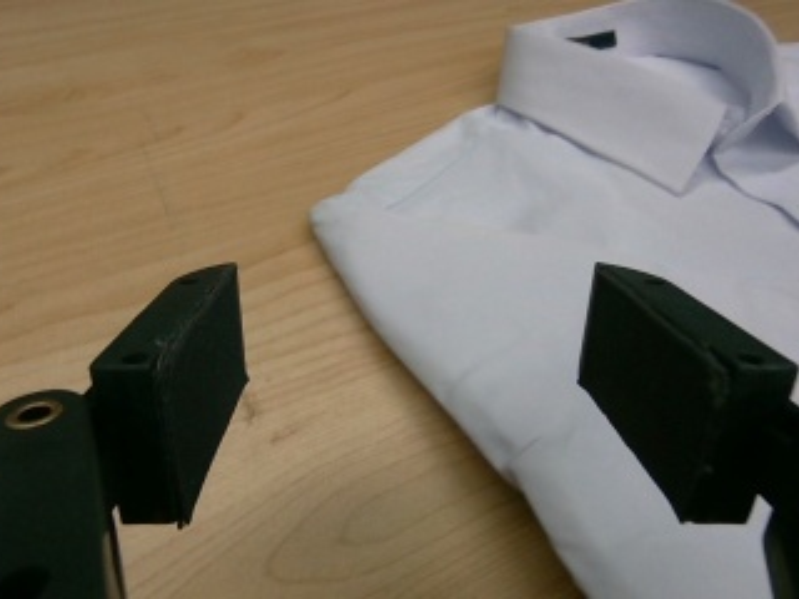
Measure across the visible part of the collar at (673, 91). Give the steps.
Real size ≈ 12.1 cm
Edges: (537, 121), (776, 69)
Size in the image = √((776 - 537)² + (121 - 69)²) = 245 px
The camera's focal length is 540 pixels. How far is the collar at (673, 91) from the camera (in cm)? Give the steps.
Distance = focal length · real size / size in the image = 540 · 12.1 / 245 = 26.7 cm
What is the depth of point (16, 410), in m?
0.070
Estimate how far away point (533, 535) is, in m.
0.153
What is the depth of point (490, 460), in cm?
15.9
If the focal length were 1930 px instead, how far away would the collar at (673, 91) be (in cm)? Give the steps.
Distance = focal length · real size / size in the image = 1930 · 12.1 / 245 = 95.3 cm
